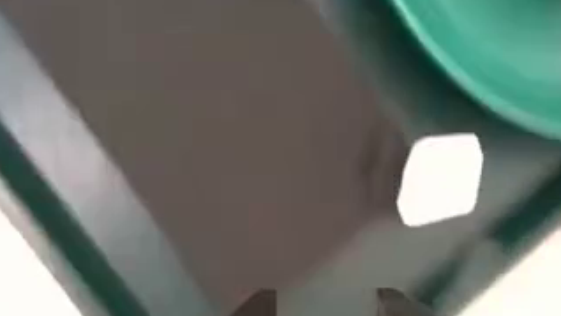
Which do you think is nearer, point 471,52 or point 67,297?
point 67,297

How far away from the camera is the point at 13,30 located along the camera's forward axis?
263 mm

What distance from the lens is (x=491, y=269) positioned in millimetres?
294

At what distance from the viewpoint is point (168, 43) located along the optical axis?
27.7 centimetres

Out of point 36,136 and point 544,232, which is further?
point 544,232

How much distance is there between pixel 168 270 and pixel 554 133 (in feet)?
0.656

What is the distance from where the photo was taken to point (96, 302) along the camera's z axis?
244 millimetres

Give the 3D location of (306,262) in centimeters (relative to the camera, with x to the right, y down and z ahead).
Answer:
(1.3, 5.2, 28.0)

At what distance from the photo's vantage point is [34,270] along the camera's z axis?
0.254 m

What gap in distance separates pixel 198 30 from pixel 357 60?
8.0 cm

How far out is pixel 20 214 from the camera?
239 mm

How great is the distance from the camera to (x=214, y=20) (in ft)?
0.927

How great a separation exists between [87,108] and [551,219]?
0.242m

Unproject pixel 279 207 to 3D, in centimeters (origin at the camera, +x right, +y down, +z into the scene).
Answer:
(-0.1, 2.5, 28.0)

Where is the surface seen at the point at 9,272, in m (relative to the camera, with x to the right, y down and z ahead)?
(-0.122, 0.052, 0.252)

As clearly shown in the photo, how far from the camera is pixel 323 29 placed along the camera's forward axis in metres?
0.294

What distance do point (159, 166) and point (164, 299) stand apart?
0.062 metres

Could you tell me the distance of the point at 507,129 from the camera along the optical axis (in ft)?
1.015

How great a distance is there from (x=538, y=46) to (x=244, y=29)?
0.530 feet

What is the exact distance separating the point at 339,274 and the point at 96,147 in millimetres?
132
